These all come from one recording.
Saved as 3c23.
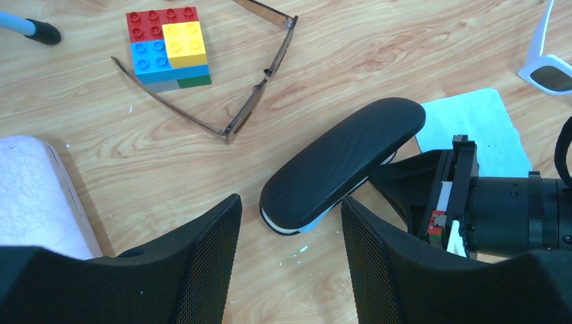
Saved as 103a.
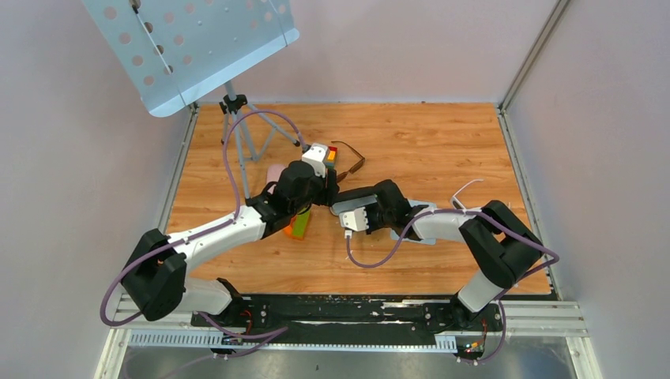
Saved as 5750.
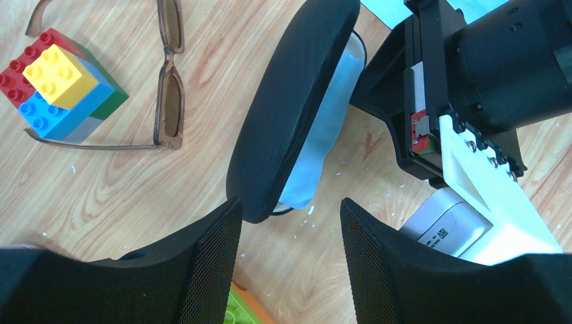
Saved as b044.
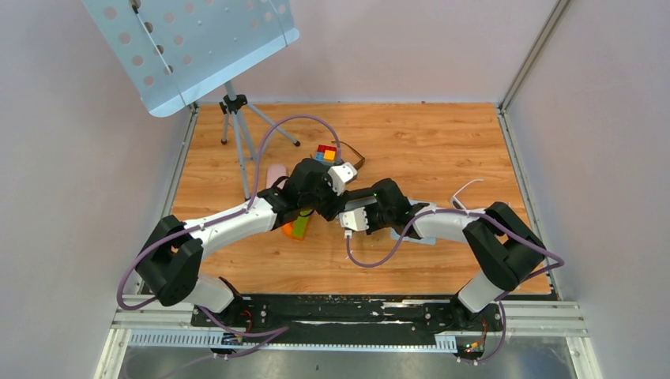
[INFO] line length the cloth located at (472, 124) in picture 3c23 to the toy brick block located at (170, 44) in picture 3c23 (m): 0.34
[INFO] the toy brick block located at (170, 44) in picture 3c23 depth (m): 0.24
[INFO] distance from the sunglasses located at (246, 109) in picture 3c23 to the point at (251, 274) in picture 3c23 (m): 0.15
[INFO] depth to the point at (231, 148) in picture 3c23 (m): 0.29
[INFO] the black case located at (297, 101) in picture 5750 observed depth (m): 0.16
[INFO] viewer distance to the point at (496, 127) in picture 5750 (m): 0.13
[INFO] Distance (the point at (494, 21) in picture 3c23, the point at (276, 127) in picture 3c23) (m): 0.34
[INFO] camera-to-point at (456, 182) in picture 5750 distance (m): 0.10
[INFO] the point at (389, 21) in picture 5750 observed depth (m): 0.25
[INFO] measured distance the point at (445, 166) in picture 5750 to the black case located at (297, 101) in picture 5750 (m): 0.08
